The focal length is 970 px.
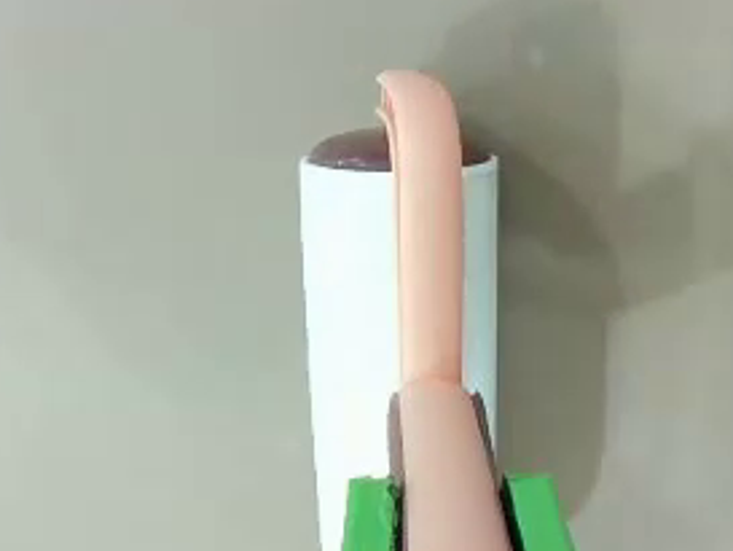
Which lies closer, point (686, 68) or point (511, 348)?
point (686, 68)

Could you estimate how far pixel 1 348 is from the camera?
1.160 ft

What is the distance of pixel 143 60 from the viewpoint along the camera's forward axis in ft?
0.936

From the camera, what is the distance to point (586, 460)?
0.237 meters

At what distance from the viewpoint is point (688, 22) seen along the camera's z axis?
20.0 centimetres

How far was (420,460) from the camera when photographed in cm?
14.8

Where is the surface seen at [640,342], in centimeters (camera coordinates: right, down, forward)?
(6.4, 1.6, 22.3)

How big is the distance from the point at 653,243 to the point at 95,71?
0.594 feet

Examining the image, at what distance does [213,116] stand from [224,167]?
15 millimetres

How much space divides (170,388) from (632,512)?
0.497 feet

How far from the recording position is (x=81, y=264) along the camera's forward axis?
1.043ft

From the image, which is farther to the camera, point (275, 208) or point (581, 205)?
point (275, 208)

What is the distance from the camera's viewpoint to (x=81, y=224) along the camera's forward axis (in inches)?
12.35

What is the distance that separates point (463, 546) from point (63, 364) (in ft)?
0.797

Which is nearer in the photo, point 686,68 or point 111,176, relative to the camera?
point 686,68

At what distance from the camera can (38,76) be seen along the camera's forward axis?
31.1cm

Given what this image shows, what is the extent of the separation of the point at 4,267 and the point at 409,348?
0.719 ft

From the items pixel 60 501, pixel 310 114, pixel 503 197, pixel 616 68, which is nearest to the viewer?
pixel 616 68

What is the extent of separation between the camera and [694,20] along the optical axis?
0.656 ft

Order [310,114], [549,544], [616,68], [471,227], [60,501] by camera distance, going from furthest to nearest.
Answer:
[60,501], [310,114], [616,68], [471,227], [549,544]

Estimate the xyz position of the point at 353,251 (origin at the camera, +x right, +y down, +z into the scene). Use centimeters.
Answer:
(-0.3, -0.5, 19.7)

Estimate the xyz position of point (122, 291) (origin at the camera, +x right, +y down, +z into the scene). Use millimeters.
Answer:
(-80, 5, 310)

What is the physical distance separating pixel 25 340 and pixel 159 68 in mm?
123
